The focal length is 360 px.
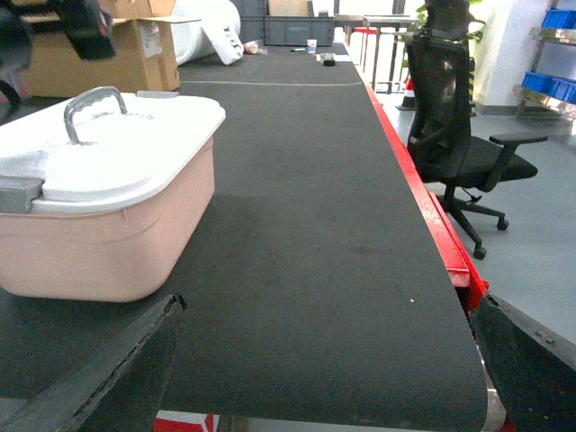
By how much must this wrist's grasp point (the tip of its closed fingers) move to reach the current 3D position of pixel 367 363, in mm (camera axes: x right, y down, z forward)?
(63, 111, 244)

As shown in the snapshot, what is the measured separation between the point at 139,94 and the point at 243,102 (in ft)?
2.306

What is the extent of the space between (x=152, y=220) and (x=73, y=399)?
30.8 cm

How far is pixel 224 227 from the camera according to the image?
0.539m

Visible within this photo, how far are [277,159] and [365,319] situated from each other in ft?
1.553

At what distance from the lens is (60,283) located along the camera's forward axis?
0.368 meters

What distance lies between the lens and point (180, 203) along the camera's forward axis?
16.58 inches

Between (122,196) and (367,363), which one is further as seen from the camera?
(367,363)

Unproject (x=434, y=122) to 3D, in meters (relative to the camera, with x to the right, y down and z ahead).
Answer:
(0.676, -0.484, 1.711)

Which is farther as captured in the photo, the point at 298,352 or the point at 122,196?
the point at 298,352

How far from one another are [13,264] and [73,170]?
0.400ft

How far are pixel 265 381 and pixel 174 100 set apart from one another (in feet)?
1.388

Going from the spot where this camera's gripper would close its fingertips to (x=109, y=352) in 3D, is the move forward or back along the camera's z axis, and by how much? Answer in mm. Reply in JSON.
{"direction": "back", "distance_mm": 23}

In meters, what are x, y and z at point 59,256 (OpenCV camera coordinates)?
(-0.221, 0.030, 0.341)

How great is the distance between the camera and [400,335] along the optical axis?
14.56 inches

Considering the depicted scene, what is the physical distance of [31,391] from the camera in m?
0.342

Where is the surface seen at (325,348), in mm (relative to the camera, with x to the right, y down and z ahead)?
(33, 124, 358)

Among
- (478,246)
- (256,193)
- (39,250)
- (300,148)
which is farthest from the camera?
(478,246)

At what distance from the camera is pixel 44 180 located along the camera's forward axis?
30.4 centimetres

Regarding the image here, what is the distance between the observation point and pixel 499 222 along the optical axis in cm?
200.2

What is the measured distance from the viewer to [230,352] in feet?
1.171

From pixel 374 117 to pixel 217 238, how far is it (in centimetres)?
73.4

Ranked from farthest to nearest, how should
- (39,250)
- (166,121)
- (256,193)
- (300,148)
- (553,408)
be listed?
1. (300,148)
2. (256,193)
3. (166,121)
4. (39,250)
5. (553,408)

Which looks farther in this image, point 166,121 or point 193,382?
point 166,121

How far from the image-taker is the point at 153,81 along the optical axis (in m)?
1.225

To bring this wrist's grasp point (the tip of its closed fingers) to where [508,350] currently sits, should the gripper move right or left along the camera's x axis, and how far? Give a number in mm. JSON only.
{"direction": "right", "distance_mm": 42}

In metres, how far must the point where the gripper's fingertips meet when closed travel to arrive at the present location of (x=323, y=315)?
0.301
